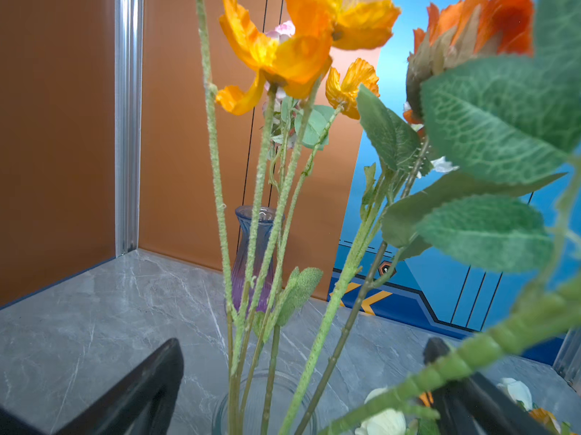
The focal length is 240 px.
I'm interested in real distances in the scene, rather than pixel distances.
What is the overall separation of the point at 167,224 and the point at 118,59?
0.417m

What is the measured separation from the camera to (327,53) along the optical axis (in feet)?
0.320

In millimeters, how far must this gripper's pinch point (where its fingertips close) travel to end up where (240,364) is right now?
68

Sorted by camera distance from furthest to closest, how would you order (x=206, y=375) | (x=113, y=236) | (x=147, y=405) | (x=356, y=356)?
(x=113, y=236) → (x=356, y=356) → (x=206, y=375) → (x=147, y=405)

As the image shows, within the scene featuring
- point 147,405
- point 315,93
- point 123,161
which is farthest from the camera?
point 123,161

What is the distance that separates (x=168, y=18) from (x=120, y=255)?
625 millimetres

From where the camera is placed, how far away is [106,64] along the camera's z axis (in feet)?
1.996

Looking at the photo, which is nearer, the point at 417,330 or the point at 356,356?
the point at 356,356

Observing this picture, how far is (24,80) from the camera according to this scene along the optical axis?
47.9 centimetres

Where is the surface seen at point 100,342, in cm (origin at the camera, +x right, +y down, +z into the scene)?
(-31.7, 19.6, 43.4)

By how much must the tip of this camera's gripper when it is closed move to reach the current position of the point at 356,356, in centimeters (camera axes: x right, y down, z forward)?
(12.7, 21.1, 39.1)

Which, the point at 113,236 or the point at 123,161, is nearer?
the point at 123,161

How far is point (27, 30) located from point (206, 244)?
534mm

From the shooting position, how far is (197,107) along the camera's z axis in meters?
0.650

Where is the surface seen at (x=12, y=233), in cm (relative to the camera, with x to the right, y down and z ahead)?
(-55.7, 2.9, 52.3)

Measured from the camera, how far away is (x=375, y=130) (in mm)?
157

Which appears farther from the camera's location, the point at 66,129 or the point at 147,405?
the point at 66,129

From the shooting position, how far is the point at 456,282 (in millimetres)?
596

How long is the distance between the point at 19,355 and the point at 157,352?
49.4cm

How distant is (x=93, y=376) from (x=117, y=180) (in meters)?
0.495

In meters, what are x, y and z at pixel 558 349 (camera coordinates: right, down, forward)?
(0.653, 0.301, 0.570)

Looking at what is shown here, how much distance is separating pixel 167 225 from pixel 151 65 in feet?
1.341

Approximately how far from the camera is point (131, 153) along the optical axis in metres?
0.703

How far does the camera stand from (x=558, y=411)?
440 millimetres

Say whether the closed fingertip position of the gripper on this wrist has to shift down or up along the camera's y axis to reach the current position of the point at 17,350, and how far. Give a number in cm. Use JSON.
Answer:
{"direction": "down", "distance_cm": 14.2}

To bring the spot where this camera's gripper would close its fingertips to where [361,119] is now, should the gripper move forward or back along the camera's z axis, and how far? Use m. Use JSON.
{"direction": "forward", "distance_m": 0.061}

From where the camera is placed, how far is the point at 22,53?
18.43 inches
